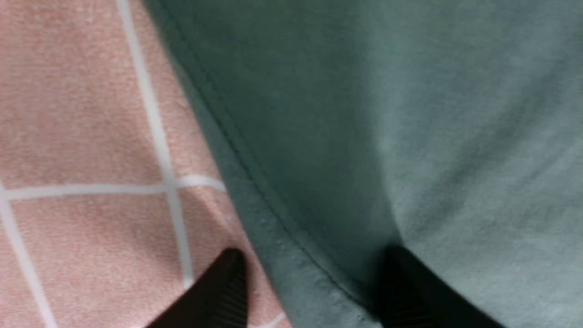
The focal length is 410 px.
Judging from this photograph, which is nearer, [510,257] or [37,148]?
[37,148]

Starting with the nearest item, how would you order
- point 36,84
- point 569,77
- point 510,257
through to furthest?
point 36,84
point 569,77
point 510,257

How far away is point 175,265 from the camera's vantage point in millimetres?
111

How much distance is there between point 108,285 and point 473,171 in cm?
10.5

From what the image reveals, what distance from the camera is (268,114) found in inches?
3.80

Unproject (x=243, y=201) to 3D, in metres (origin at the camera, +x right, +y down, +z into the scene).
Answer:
(-0.014, 0.007, 0.101)

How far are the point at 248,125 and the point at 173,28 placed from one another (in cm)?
2.6

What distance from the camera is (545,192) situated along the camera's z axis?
12.4 centimetres

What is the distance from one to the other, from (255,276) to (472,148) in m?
0.069

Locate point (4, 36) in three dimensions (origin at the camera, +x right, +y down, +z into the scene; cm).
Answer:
(-6.0, -2.7, 8.3)

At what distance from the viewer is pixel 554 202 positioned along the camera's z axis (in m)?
0.127

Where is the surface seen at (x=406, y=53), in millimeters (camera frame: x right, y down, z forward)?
(25, -28, 98)

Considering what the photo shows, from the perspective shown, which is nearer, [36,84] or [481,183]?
[36,84]

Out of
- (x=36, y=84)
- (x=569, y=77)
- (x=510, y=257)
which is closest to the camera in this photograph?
(x=36, y=84)

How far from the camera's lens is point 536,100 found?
0.362ft

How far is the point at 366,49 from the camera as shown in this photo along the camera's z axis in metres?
0.096

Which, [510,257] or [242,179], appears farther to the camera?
[510,257]

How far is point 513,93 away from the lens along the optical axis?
10.8 centimetres

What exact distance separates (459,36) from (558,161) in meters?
0.052

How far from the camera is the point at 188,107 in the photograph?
9.3 cm

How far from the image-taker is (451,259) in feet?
0.425

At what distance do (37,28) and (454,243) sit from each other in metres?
0.120

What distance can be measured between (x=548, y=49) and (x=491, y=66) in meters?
0.016
